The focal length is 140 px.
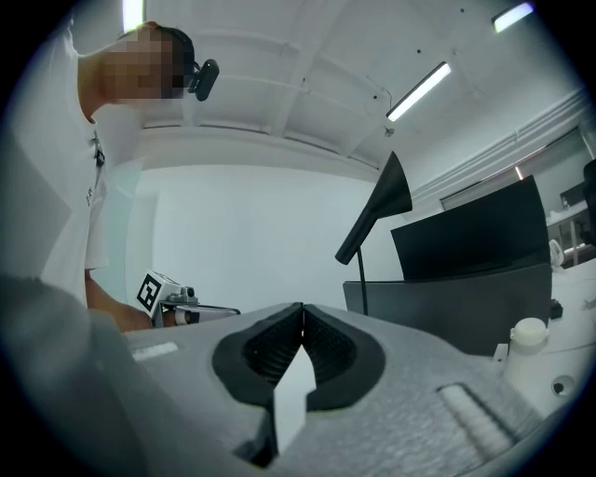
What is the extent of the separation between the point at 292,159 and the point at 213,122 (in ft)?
5.150

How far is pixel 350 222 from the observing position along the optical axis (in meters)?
2.076

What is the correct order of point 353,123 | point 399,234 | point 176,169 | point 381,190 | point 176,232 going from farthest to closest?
point 353,123, point 176,169, point 176,232, point 399,234, point 381,190

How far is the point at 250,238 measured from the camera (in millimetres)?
1446

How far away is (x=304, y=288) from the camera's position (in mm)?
1518

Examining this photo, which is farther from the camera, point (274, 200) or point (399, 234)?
point (274, 200)

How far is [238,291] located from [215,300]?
0.796 ft

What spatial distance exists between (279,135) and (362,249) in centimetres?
243.5

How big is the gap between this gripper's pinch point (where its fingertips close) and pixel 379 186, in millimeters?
327

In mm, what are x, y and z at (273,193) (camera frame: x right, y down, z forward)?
(-329, -531, 1715)

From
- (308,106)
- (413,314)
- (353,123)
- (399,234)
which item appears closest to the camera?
(413,314)

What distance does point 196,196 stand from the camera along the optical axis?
134.1 cm

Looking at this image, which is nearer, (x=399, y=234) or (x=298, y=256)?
(x=399, y=234)

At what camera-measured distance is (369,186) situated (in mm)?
2602

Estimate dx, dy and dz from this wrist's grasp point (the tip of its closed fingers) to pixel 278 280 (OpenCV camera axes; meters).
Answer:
(-0.210, 0.426, 1.327)

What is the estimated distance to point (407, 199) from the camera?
0.255 m

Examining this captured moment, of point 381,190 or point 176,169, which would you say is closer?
point 381,190

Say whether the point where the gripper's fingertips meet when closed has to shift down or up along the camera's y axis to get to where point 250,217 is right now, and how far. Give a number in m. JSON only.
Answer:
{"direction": "up", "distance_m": 0.253}

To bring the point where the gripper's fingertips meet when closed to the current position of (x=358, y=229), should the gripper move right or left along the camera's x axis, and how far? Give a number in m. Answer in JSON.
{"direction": "right", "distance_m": 0.158}

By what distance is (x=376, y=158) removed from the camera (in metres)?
3.107

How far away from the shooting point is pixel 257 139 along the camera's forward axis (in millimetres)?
2094

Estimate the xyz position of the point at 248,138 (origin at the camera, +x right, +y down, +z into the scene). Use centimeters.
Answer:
(-87.3, -165.4, 204.3)

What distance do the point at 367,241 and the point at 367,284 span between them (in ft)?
5.640

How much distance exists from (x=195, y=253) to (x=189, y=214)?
0.431 meters

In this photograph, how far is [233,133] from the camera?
1927mm

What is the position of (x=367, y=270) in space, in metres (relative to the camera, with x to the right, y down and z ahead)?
(1.008, 0.524, 1.941)

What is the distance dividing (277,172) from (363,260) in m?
1.770
